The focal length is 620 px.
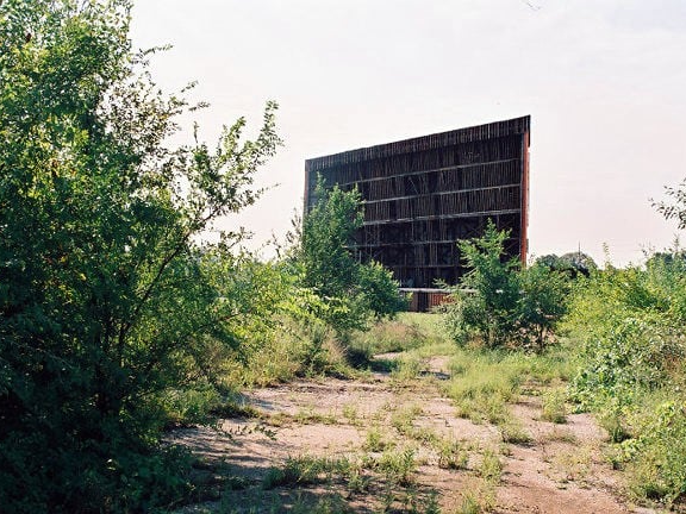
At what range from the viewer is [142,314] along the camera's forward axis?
5.62m

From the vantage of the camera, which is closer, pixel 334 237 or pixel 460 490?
pixel 460 490

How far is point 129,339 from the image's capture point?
18.9 feet

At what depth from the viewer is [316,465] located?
21.1 feet

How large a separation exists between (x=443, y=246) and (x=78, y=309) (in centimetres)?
3671

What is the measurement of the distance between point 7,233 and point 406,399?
8.15 metres

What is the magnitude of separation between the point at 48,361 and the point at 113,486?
1.22m

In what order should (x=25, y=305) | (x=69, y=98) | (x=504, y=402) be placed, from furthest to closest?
(x=504, y=402), (x=69, y=98), (x=25, y=305)

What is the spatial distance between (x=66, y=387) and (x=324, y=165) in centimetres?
4458

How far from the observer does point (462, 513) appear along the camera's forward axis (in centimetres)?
529

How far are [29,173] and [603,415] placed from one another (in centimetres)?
664

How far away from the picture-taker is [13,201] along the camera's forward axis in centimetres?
453

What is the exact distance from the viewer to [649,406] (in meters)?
7.35

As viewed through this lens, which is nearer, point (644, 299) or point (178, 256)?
point (178, 256)

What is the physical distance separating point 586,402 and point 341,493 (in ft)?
9.23

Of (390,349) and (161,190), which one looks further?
(390,349)

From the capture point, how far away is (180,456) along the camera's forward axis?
5.75m

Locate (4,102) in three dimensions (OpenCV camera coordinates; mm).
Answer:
(-2572, -1171, 4617)

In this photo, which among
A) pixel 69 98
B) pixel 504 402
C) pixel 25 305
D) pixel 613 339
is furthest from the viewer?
pixel 504 402

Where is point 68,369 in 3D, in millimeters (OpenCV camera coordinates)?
(-2105, 863, 4675)

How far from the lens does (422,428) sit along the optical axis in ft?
27.7

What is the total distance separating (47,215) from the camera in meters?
4.71

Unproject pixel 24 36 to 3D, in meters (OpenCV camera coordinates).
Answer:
(-2.86, -1.99, 5.47)
